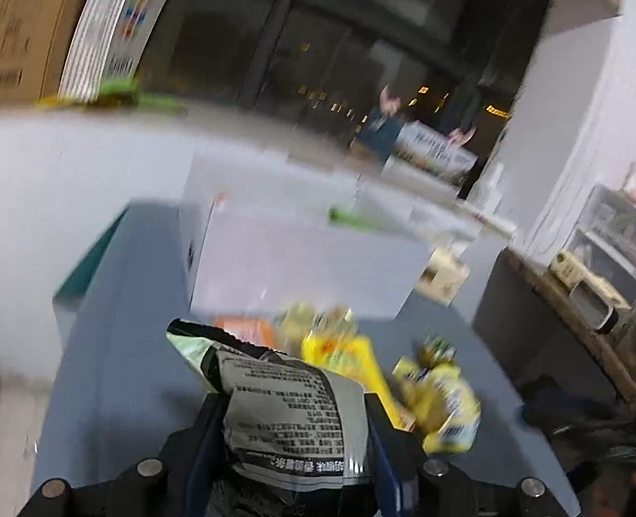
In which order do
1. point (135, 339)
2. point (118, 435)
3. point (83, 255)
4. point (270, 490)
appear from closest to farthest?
point (270, 490) → point (118, 435) → point (135, 339) → point (83, 255)

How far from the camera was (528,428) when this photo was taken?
365 millimetres

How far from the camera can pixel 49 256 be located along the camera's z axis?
50.1cm

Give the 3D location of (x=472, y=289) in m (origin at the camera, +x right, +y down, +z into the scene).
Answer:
(0.417, 0.071, 0.849)

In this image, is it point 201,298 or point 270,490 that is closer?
point 270,490

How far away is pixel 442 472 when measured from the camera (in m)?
0.068

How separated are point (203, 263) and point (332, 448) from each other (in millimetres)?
252

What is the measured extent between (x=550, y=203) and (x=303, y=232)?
0.793 metres

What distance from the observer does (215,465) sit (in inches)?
3.21

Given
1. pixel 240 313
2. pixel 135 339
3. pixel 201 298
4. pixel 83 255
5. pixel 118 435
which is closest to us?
pixel 118 435

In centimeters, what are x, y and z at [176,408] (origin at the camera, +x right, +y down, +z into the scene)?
(-10.8, 11.2, 22.6)

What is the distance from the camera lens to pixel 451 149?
0.954 meters

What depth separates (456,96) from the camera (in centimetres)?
110.4

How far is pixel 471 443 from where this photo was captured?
1.007 ft

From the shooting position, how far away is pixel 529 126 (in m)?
0.834

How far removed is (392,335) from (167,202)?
16.23 inches

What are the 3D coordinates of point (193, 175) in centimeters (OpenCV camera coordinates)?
(-17.1, -12.0, 44.8)

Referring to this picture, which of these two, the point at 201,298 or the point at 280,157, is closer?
the point at 201,298

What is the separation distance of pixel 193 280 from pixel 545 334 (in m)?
1.329

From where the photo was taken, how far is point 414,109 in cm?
112.3

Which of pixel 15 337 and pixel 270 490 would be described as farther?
pixel 15 337

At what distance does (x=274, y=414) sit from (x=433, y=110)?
50.92 inches

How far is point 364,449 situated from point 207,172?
44.1cm
